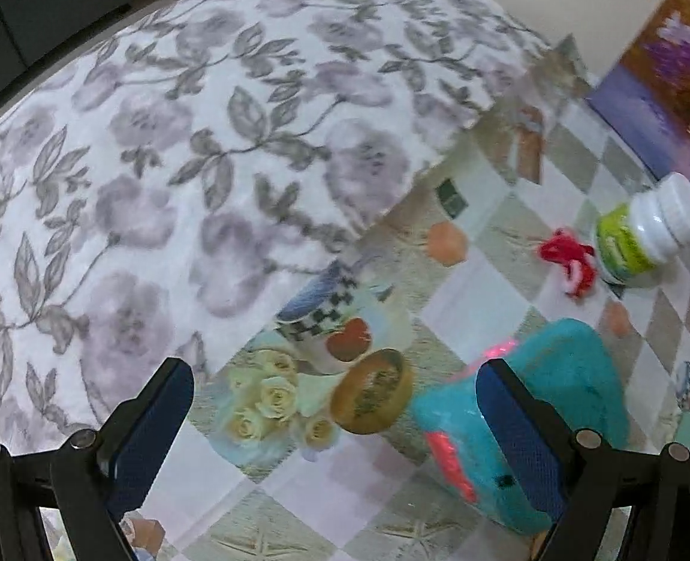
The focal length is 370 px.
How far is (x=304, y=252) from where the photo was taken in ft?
0.724

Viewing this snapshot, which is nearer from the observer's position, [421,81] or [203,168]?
[203,168]

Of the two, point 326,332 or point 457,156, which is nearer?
point 326,332

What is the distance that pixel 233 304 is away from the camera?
20.4cm

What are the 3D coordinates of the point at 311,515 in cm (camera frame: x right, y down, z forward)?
(-1.8, 13.2, 17.6)

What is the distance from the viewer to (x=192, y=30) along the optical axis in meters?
0.268

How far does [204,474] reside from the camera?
17.3 cm

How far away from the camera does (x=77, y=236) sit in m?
0.198

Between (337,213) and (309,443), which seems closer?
(309,443)

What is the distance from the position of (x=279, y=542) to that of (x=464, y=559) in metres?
0.118

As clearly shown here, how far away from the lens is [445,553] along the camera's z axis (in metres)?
0.178

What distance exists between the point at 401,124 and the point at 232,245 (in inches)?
6.26

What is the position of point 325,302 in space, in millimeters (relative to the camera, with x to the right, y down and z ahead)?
(-11, 12, 204)

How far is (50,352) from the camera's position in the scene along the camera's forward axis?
0.173 meters

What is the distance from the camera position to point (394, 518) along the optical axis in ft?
0.597

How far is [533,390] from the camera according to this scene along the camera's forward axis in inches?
4.89

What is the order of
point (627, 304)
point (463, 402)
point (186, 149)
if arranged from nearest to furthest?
point (463, 402) → point (186, 149) → point (627, 304)

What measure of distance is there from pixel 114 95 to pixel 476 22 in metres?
0.400

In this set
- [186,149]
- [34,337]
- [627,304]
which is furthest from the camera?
[627,304]

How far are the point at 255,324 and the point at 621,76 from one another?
455 mm

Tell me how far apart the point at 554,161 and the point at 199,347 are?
32.2 centimetres

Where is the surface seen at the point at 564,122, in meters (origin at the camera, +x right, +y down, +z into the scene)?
(0.230, -0.160, 0.307)

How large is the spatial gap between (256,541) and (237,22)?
414mm
